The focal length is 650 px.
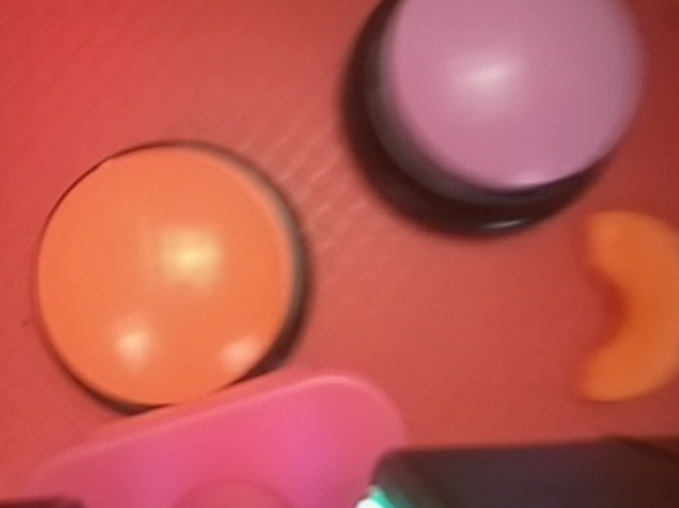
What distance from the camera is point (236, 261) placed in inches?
6.89

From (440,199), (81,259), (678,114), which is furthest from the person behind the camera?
(678,114)

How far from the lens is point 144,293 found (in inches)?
6.73

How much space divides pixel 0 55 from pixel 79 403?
12.1 cm

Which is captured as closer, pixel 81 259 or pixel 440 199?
pixel 81 259

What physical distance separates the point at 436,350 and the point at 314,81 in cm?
9.8

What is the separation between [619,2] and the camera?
240 mm

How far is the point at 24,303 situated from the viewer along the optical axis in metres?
0.201

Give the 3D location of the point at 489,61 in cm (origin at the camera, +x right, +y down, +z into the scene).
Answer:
(4.2, -5.3, 19.2)

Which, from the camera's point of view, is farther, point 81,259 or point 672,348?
point 672,348

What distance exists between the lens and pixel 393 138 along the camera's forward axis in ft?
0.645

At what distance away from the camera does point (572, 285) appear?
0.226 meters

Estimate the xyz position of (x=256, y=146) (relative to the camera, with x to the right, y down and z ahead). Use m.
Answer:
(-0.027, -0.036, 0.217)

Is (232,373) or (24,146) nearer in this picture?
(232,373)

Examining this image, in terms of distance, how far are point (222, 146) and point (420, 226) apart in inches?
2.78

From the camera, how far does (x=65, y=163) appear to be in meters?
0.208

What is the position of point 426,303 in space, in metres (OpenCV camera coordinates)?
(0.029, 0.016, 0.219)

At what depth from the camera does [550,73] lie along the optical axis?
0.194 meters

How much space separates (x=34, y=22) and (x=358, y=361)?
159mm

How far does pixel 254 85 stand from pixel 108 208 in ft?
0.238

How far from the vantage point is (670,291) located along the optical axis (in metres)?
0.218

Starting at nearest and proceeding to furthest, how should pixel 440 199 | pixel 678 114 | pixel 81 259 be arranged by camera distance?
1. pixel 81 259
2. pixel 440 199
3. pixel 678 114

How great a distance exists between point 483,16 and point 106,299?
0.131m
